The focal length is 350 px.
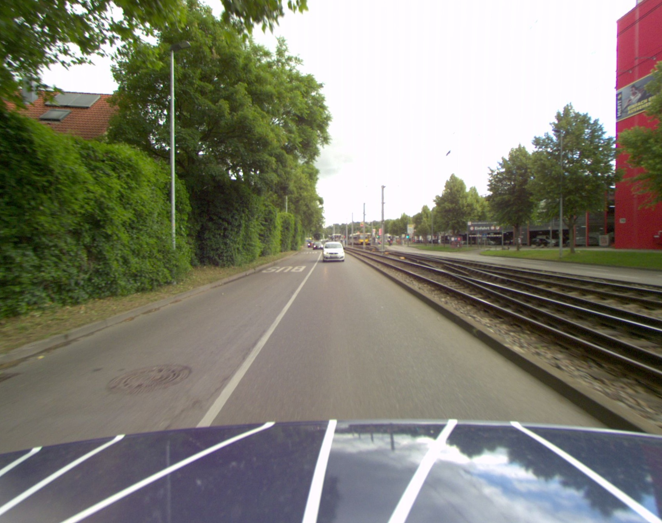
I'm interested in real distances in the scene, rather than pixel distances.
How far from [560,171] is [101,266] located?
107 ft

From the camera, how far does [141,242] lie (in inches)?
384

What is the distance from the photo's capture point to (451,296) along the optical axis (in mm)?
9426

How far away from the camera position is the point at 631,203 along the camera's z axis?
32717 mm

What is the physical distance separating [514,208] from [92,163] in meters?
39.7

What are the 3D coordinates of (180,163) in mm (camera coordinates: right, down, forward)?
(-7042, -4579, 16359)

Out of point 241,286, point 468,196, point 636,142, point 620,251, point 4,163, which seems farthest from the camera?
point 468,196

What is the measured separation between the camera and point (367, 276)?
1531 cm

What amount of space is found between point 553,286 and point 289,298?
8.09 metres

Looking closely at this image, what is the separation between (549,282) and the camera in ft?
42.2

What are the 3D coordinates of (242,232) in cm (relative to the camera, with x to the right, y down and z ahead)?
(-496, -164, 1975)

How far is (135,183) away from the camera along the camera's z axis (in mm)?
9297

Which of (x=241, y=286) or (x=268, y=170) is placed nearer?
(x=241, y=286)

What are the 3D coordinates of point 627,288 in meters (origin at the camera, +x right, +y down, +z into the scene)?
(9.02, 0.80, 10.80)

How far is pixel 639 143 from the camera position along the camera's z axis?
20.1 metres

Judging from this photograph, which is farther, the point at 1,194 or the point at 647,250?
the point at 647,250

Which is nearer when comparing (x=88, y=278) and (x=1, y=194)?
(x=1, y=194)

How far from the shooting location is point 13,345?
5.70m

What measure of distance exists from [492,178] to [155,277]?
126 feet

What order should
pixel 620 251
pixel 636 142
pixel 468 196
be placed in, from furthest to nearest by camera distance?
pixel 468 196 > pixel 620 251 > pixel 636 142

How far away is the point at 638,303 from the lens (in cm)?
782

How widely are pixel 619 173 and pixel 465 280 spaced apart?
25471 millimetres

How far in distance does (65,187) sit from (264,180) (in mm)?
9146
